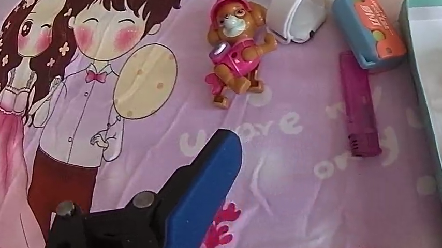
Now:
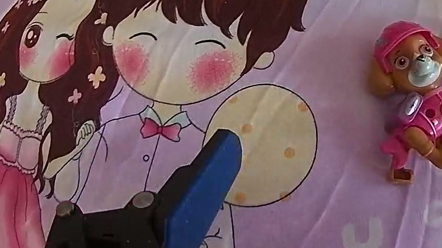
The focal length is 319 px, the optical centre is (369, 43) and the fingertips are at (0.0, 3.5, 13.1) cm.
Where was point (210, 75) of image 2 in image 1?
[124, 40]
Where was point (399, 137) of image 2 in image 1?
[215, 72]
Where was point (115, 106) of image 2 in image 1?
[73, 65]
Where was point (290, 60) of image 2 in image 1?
[169, 28]
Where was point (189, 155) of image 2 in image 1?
[109, 90]
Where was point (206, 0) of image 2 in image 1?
out of view
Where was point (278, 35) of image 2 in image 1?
[165, 13]
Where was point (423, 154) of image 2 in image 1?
[224, 82]
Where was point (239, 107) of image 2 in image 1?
[137, 59]
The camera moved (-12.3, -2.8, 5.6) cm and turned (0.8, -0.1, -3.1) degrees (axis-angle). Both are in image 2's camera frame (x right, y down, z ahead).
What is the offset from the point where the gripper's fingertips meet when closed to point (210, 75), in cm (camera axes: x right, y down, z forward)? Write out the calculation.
In image 1: (124, 40)
Lens distortion: too large to triangulate
Depth ≈ 16.0 cm
Right of the camera ≈ -8.8 cm
Down from the camera ≈ 1.7 cm
Offset = (right, down, depth) - fingertips = (-8.8, 1.7, 16.0) - (0.0, 3.5, 13.1) = (-8.8, -1.8, 2.9) cm
Would the fingertips close on that exact spot? no
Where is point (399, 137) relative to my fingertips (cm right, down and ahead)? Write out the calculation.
In image 1: (215, 72)
Lens distortion: too large to triangulate
Depth ≈ 14.7 cm
Right of the camera ≈ 1.5 cm
Down from the camera ≈ 4.5 cm
Offset = (right, down, depth) - fingertips = (1.5, 4.5, 14.7) - (0.0, 3.5, 13.1) = (1.5, 1.0, 1.6) cm
Would the fingertips close on that exact spot? maybe
